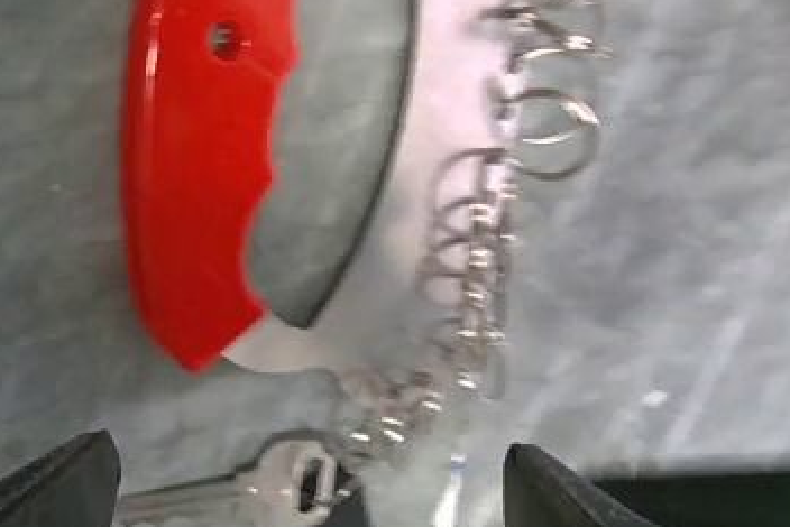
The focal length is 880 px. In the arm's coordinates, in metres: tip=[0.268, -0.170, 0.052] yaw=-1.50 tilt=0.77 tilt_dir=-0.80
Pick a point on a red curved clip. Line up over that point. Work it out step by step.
Red curved clip: at (212, 48)
Going straight down, the gripper lands at: (192, 370)
Error right in the image: about 0.004 m
Error up in the image: about 0.064 m
Image right, in the arm's axes = (cos(yaw), sin(yaw)) = (cos(-1.50), sin(-1.50)) = (0.071, -0.997)
Image up, in the arm's axes = (-sin(yaw), cos(yaw)) = (0.997, 0.071)
Move = error right * image right + error up * image up = 0.004 * (0.071, -0.997) + 0.064 * (0.997, 0.071) = (0.064, 0.001) m
Target = tip + move = (0.268, -0.170) + (0.064, 0.001) = (0.332, -0.169) m
Distance to move = sqrt(0.064^2 + 0.001^2) = 0.064 m
Lined up to begin with (within 0.02 m)? 0.064 >= 0.02, so no
